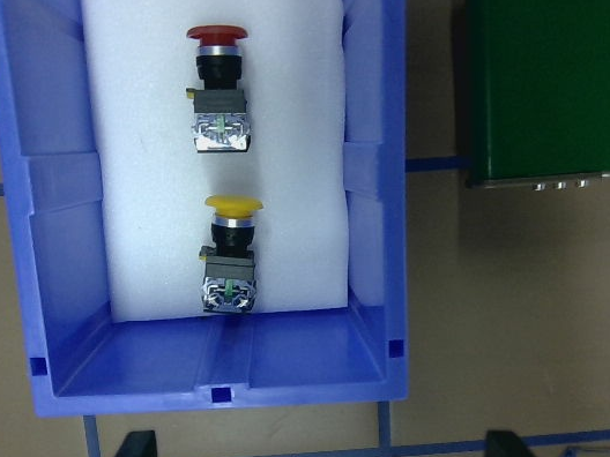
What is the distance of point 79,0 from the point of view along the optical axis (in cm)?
35.0

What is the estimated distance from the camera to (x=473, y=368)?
1.452 feet

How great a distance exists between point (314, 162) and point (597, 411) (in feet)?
1.064

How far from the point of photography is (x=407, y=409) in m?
0.443

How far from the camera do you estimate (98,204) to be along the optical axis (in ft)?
1.193

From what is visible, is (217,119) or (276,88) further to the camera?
(276,88)

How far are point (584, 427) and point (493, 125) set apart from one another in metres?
0.287

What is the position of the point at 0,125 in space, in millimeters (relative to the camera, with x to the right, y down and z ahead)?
(-148, -50, 256)

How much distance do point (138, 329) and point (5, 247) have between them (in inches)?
5.01

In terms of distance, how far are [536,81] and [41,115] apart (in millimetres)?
293

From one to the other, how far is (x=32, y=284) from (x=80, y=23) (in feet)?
0.601

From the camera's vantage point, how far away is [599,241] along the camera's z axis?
435 millimetres

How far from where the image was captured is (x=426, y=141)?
0.412 m

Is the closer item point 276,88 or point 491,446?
point 491,446

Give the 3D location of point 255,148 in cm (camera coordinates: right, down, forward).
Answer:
(-3.4, -5.6, 37.4)

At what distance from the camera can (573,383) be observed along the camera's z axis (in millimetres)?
452

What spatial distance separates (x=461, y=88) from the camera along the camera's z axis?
0.407 meters

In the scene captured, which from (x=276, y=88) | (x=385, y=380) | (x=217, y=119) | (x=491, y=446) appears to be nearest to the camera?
(x=491, y=446)

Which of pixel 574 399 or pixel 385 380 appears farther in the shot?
pixel 574 399

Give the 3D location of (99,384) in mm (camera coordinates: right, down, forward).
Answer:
(-115, 88, 294)

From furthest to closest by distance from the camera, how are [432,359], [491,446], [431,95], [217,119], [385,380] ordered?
[432,359] > [431,95] > [217,119] > [385,380] > [491,446]

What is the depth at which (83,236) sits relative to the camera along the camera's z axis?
0.335m

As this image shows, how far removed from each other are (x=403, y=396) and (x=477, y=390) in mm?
186
